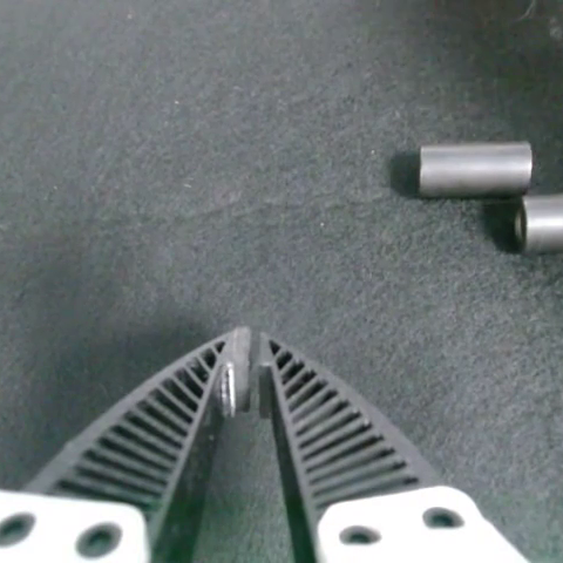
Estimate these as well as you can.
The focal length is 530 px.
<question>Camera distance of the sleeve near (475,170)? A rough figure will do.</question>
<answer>17 cm.</answer>
